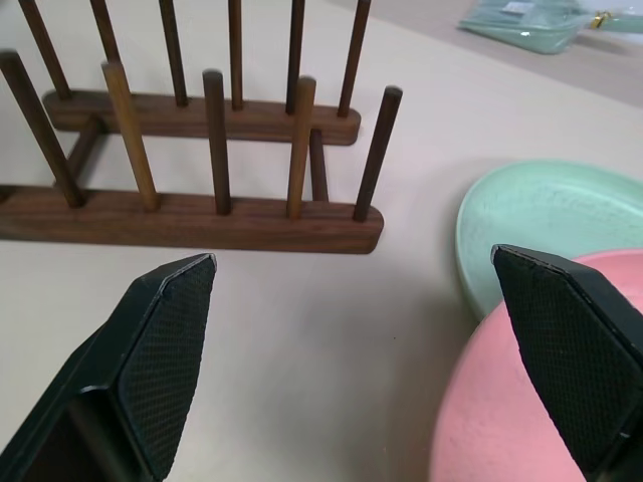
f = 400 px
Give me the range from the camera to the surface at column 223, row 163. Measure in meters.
Roughly 0.185 meters
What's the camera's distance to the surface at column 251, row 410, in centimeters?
Roughly 16.3 centimeters
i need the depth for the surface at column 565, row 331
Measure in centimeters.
Roughly 7.4 centimeters
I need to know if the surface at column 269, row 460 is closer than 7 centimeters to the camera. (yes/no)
No
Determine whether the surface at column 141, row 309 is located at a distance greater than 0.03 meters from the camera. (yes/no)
Yes
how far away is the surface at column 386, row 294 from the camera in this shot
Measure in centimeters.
Roughly 20.6 centimeters
